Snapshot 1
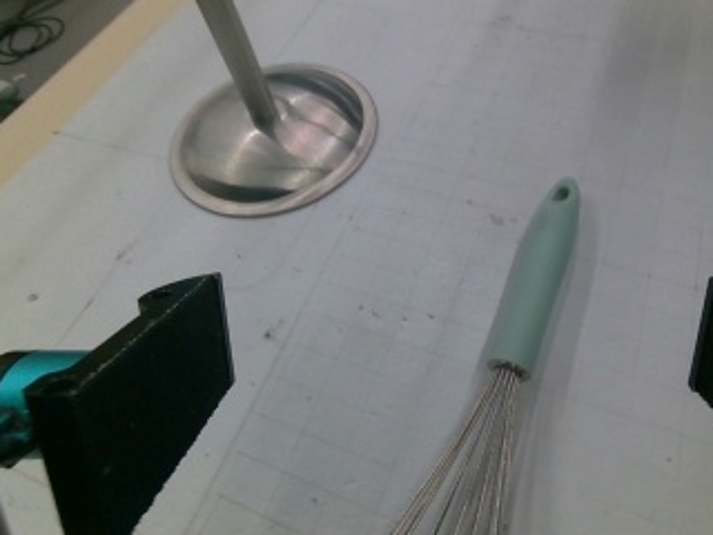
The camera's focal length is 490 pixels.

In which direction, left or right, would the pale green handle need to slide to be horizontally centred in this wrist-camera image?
left
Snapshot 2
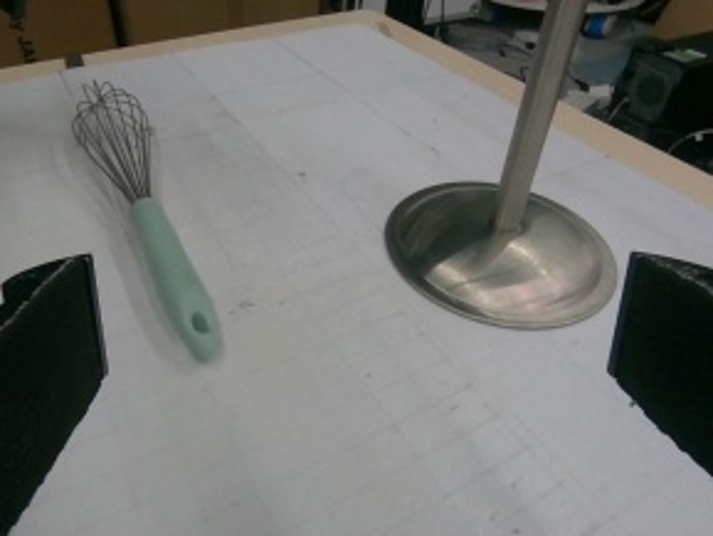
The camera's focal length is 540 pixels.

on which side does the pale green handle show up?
left
